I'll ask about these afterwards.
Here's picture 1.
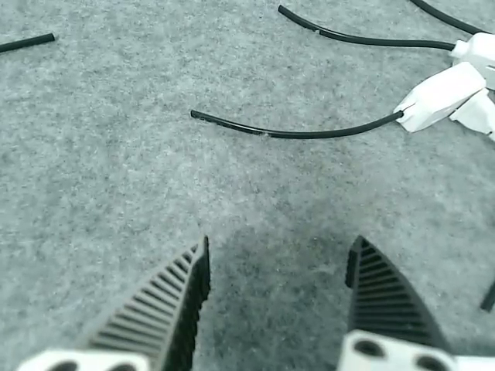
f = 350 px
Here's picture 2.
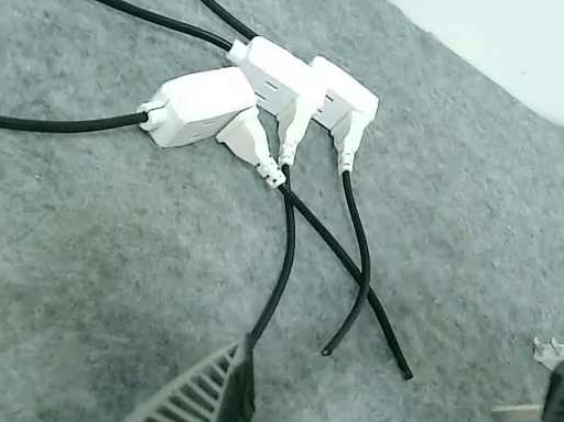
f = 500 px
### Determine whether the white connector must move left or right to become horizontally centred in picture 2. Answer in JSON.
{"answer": "right"}

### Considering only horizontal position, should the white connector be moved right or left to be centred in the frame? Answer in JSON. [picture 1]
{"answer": "left"}

